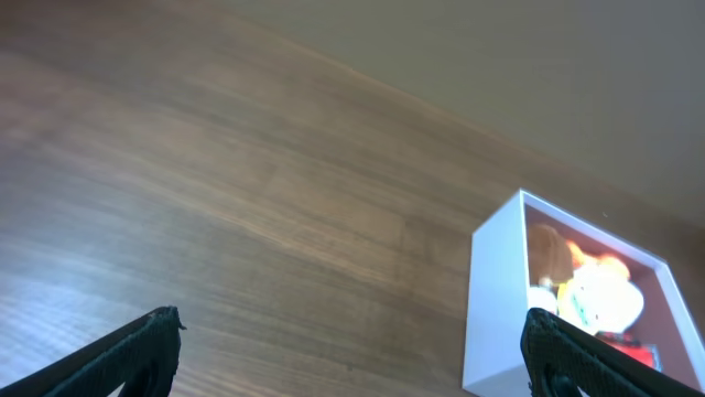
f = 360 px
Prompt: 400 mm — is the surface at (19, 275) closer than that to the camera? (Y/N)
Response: Y

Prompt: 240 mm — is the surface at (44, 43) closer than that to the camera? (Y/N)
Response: N

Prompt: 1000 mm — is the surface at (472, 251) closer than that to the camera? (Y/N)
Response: Y

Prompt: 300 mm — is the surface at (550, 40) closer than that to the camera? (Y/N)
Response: N

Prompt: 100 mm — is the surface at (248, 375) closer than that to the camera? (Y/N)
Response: N

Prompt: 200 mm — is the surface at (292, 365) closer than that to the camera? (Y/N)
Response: N

